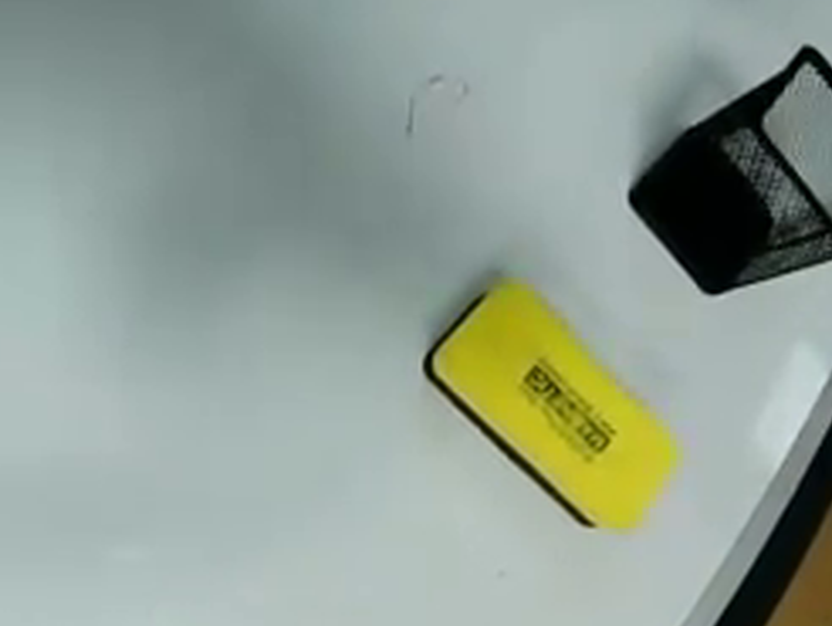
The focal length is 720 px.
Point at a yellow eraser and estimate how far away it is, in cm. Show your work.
Position in the image: (515, 370)
Edge pixels: (514, 456), (600, 369)
Size in pixels = √((600 - 514)² + (456 - 369)²) = 122 px
True size ≈ 5.1 cm
Distance = focal length × true size / size in pixels = 720 × 5.1 / 122 = 30.1 cm
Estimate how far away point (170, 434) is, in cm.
24.9
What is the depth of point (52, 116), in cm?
24.3
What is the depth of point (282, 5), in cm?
29.0
